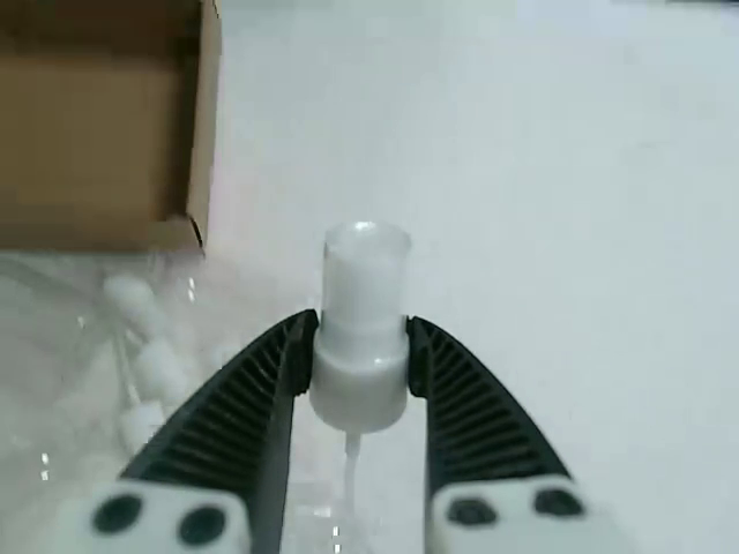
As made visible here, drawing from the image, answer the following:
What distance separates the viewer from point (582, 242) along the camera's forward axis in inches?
15.86

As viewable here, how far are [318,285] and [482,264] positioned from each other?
0.121 m

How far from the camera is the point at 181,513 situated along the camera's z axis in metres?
0.072

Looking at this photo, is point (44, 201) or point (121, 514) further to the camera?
point (44, 201)

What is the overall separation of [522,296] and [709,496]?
176 mm

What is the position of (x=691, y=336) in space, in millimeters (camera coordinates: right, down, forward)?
(231, 44, 388)

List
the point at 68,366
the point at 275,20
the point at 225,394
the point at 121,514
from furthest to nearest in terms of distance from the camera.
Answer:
1. the point at 275,20
2. the point at 68,366
3. the point at 225,394
4. the point at 121,514

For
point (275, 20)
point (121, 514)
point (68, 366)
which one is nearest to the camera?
point (121, 514)

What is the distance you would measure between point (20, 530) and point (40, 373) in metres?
0.083

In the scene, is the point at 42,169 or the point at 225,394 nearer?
the point at 225,394

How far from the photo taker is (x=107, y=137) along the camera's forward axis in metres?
0.356

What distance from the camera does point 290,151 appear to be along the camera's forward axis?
38.2cm

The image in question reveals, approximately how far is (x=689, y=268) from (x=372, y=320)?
1.238 ft

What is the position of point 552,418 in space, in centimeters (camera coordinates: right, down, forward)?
(11.4, 9.3, 34.4)

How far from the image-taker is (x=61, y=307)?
31.2 centimetres

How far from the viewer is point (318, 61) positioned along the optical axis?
414 mm

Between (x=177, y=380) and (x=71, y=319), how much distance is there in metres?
0.073

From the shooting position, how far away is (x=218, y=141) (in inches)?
14.73

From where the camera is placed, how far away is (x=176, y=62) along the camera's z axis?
1.259ft

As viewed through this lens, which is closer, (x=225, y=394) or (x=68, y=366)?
(x=225, y=394)

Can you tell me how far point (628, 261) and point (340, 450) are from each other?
0.262 m

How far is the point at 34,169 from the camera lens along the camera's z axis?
0.341 m

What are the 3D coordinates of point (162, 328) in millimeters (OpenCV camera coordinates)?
(-132, 31, 317)
